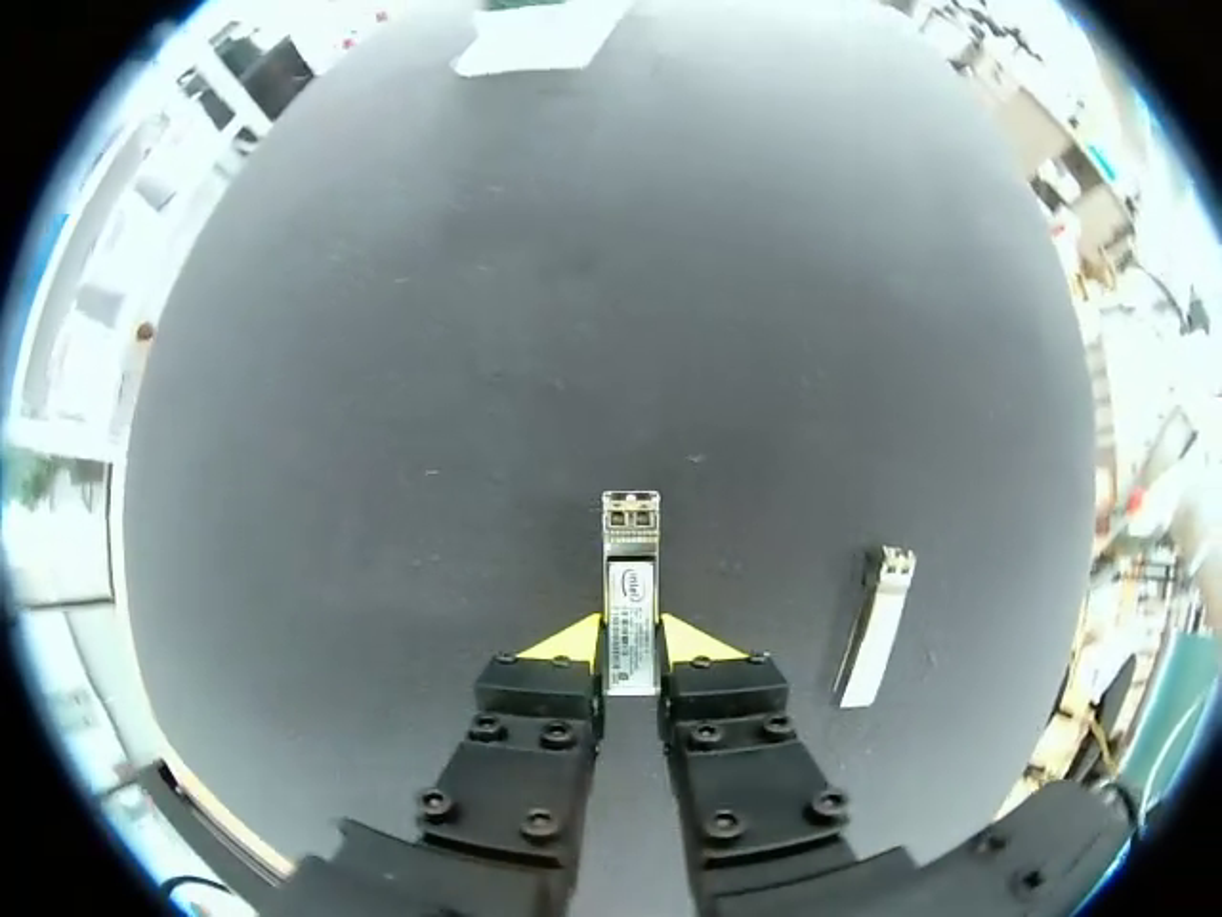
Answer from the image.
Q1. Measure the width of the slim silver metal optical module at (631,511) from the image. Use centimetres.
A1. approx. 1.4 cm

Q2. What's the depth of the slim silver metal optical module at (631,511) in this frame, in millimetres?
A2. approx. 105 mm

